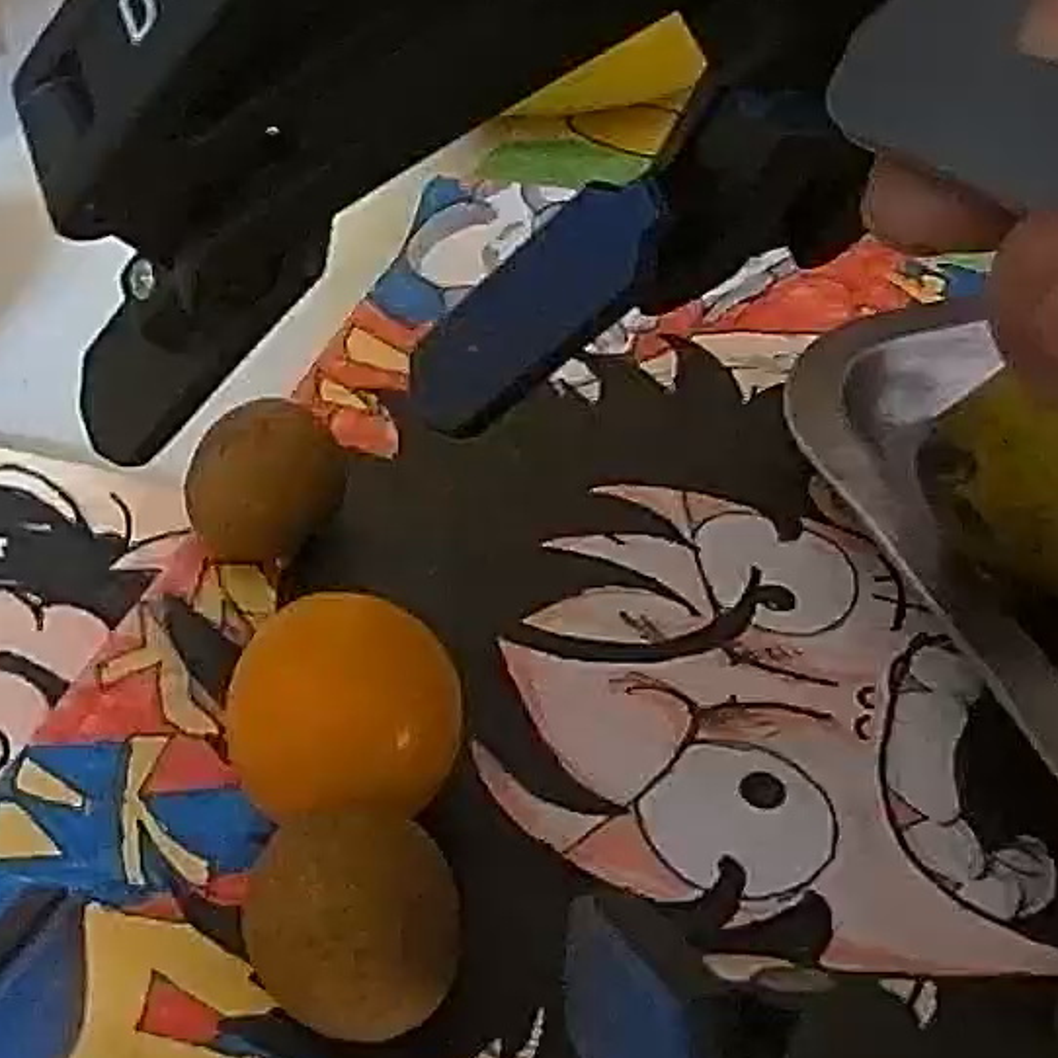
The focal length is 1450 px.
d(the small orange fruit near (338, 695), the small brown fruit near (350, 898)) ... 3 centimetres
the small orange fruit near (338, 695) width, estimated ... 3 centimetres
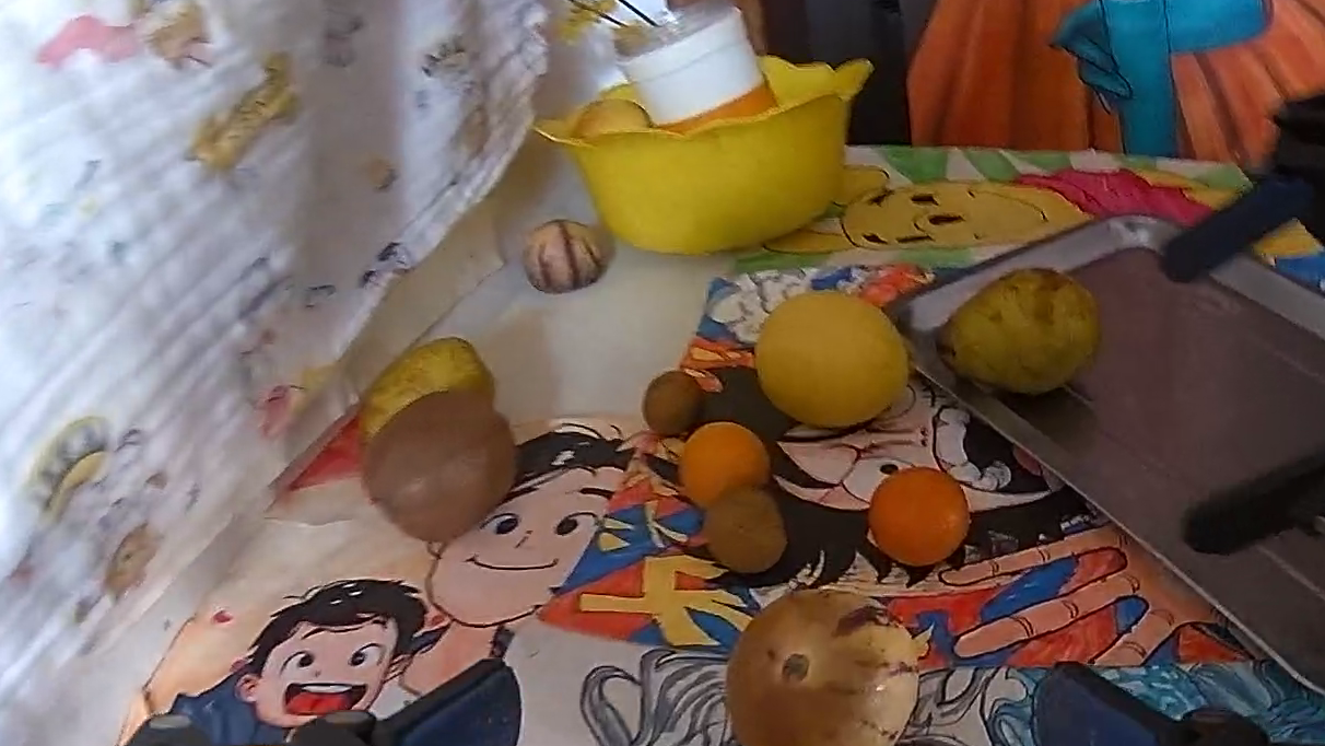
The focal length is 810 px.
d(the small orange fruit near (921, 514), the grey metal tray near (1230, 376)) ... 18 centimetres
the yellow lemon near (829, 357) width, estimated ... 6 centimetres
